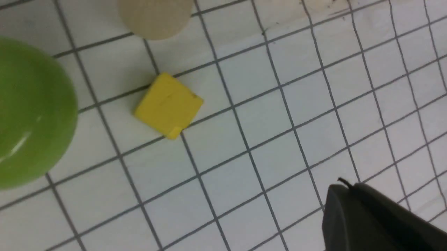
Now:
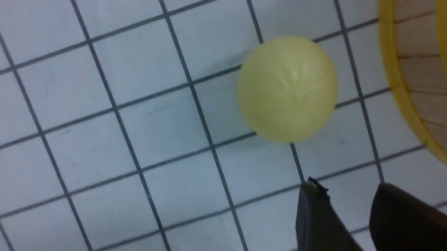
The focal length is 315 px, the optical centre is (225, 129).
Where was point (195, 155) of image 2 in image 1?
out of view
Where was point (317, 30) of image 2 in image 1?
out of view
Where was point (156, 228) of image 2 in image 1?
out of view
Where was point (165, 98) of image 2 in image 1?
out of view
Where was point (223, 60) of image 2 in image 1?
out of view
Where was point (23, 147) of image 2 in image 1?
out of view
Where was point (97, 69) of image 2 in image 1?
out of view
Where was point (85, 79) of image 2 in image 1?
out of view
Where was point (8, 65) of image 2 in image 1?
out of view
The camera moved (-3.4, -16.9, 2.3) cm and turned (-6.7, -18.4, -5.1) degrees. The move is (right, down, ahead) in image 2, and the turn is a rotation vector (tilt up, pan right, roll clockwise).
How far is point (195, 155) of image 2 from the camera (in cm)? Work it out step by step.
Same point in image 1: out of view, so can't triangulate
Depth by eye ≈ 19.6 cm
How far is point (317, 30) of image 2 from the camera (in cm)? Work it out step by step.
Same point in image 1: out of view, so can't triangulate
Depth by eye ≈ 18.6 cm
